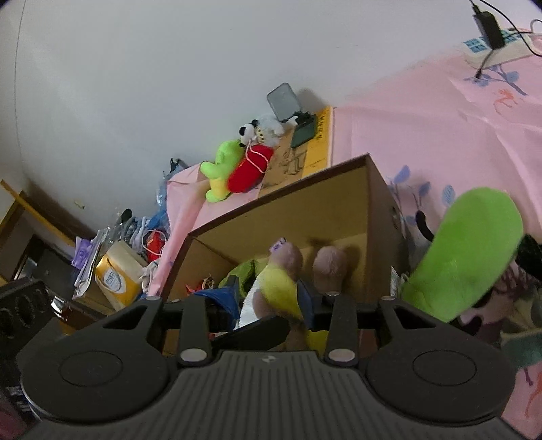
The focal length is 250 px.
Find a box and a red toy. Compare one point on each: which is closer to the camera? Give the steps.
Box: pixel (345, 206), depth: about 27.5 cm
Red toy: pixel (249, 171), depth: about 62.5 cm
Depths: 27.5 < 62.5
Closer to the camera: box
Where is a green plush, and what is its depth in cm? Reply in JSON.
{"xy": [478, 236], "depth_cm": 13.9}
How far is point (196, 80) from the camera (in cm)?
59.9
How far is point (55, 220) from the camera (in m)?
1.779
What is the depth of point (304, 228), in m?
0.328
